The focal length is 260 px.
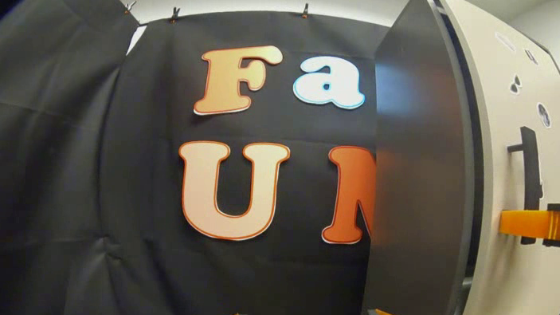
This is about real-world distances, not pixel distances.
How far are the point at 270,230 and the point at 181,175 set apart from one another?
0.35m

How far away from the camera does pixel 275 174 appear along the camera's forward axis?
787mm

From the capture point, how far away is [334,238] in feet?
2.41

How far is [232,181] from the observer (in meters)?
0.80

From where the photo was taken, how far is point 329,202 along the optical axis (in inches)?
29.98

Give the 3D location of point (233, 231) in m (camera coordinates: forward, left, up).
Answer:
(0.746, 0.145, -0.249)

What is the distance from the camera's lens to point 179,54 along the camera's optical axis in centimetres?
88.2

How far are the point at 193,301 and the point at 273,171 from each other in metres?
0.56

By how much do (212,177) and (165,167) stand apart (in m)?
0.17

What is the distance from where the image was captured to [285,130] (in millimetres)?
824

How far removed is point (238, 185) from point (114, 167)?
0.44 metres

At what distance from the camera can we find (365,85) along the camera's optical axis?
85.2 centimetres

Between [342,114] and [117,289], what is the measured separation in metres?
1.04

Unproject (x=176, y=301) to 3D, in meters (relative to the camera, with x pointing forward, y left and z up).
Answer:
(0.700, 0.377, -0.530)

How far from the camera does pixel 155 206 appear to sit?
0.76m

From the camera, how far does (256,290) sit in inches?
27.68

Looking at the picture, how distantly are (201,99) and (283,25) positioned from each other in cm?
48.4

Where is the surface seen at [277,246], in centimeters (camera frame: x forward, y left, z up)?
(73.3, 1.1, -29.9)
